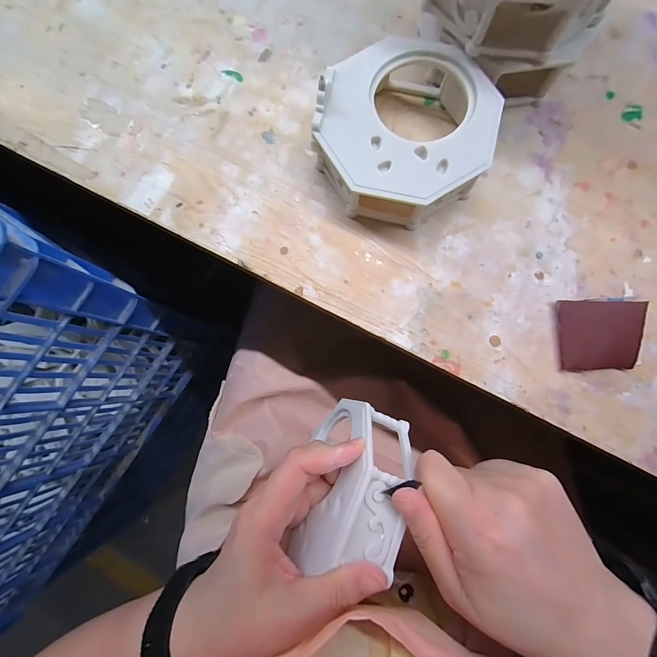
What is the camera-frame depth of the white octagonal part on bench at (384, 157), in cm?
21.5
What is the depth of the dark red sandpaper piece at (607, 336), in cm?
20.3
